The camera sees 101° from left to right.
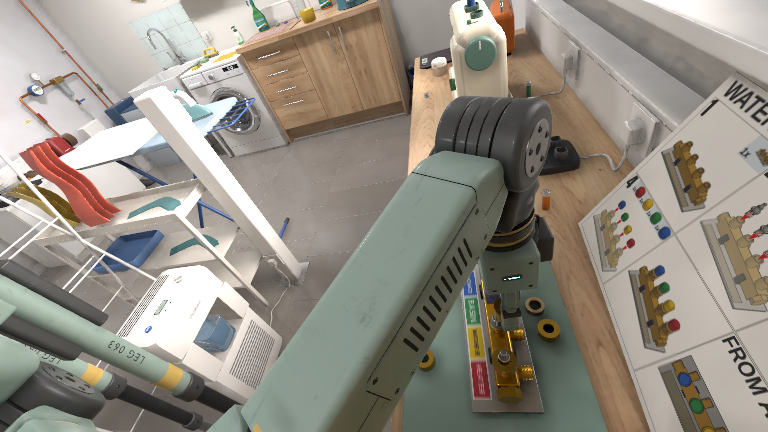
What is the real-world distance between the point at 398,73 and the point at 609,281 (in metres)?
2.565

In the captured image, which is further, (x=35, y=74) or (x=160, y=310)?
(x=35, y=74)

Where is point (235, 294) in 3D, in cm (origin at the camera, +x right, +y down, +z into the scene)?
(-60.2, 31.8, 129.5)

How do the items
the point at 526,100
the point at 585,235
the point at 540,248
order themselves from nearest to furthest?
1. the point at 526,100
2. the point at 540,248
3. the point at 585,235

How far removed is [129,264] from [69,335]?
3.970 feet

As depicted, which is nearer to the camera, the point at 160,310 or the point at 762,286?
the point at 762,286

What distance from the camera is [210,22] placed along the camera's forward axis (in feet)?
9.844

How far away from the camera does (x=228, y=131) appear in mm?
3112

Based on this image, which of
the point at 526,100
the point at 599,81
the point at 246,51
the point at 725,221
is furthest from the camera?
the point at 246,51

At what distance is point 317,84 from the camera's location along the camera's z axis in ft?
8.975

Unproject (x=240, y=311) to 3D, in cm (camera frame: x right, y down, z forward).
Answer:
(-58.7, 39.1, 130.7)

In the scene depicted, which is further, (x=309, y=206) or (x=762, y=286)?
(x=309, y=206)

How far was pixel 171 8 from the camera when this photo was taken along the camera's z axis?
2945 millimetres

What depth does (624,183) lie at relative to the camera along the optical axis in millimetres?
531

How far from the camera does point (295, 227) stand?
2165 millimetres

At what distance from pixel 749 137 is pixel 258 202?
259.9cm

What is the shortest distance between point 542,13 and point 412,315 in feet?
4.409

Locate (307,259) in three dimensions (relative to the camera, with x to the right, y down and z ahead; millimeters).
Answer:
(-456, 259, 1905)

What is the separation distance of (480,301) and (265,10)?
322.0 centimetres

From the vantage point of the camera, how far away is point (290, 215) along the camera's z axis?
2.285 m

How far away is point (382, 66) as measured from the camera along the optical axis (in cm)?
258.4

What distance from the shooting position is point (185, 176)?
336.5 centimetres

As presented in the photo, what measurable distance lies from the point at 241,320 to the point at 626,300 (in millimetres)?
1302
